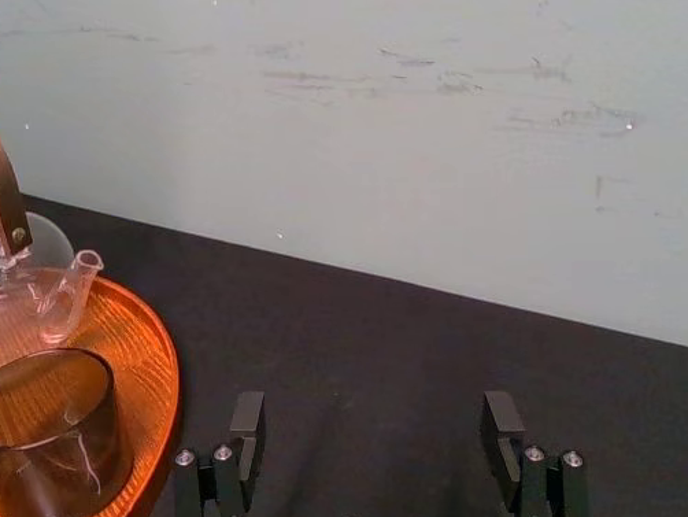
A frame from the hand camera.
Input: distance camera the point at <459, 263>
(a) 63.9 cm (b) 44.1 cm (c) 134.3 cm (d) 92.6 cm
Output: (b)
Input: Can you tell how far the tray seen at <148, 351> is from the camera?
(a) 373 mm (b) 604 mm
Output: (a)
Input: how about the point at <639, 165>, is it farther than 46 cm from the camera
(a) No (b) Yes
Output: (a)
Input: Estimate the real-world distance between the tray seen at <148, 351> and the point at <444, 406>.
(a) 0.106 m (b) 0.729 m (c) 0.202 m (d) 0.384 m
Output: (c)
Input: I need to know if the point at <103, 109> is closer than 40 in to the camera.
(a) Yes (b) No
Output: (a)
